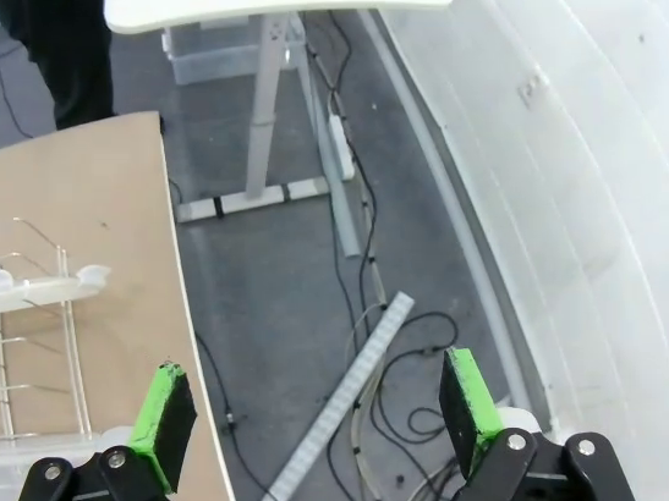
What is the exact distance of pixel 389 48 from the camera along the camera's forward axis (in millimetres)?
1811

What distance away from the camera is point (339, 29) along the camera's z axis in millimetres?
1826

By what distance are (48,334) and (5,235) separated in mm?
132

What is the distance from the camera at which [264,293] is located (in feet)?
4.425

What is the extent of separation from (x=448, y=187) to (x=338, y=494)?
3.610ft

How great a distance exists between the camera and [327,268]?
141.4 cm

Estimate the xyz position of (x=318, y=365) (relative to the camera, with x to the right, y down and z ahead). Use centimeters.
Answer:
(-4.7, 34.5, 130.2)

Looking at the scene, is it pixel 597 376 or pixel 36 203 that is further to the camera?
pixel 597 376

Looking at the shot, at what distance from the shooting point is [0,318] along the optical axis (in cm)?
37.1

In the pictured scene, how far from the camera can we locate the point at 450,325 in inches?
55.79

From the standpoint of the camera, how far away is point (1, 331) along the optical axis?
0.366m

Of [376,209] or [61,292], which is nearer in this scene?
[61,292]

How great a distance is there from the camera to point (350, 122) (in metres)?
1.640

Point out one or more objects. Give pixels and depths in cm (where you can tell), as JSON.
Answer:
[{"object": "bench", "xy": [45, 213], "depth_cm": 42.1}, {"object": "clear lid", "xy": [9, 297]}, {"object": "wire rack", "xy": [22, 389]}]

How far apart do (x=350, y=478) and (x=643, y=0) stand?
1459 mm

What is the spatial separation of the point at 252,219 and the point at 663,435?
1.362 m

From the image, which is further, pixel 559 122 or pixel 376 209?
pixel 376 209

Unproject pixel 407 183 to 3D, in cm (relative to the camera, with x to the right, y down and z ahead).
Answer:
(26.4, -24.1, 158.4)
